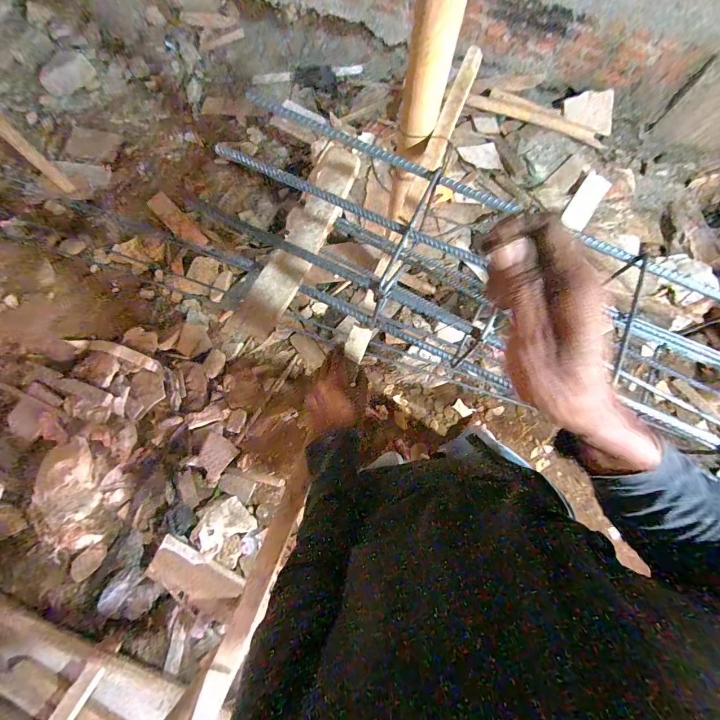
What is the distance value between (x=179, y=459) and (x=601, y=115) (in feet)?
7.53

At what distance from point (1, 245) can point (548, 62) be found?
2.55 m

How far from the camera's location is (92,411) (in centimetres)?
134.8

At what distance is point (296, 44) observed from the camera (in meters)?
1.78

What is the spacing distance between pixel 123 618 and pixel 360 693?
1259 millimetres

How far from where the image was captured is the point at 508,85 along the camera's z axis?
1474 mm

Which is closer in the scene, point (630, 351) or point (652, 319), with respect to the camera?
point (630, 351)

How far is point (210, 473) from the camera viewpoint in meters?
1.35

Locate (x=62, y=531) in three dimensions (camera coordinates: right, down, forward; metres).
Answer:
(-1.048, 0.604, 1.210)

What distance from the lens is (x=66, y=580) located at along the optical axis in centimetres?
116.0

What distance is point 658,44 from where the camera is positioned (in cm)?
136.3

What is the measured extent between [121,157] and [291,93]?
90.3cm

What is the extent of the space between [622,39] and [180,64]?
207.3cm

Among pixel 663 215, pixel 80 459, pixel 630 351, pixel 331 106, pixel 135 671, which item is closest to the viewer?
pixel 630 351

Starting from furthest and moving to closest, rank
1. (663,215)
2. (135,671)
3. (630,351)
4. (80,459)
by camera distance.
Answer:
(663,215)
(80,459)
(135,671)
(630,351)

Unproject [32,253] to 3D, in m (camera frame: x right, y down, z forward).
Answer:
(-1.461, -0.477, 1.530)

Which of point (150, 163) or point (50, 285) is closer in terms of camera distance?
point (50, 285)

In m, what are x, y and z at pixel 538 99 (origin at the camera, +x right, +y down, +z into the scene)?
(0.770, -1.126, 1.482)

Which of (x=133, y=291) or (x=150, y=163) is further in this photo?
(x=150, y=163)

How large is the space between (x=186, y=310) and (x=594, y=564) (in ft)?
5.35

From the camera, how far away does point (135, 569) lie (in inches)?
47.94

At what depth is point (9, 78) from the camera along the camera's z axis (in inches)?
68.52

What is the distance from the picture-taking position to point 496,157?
4.615ft
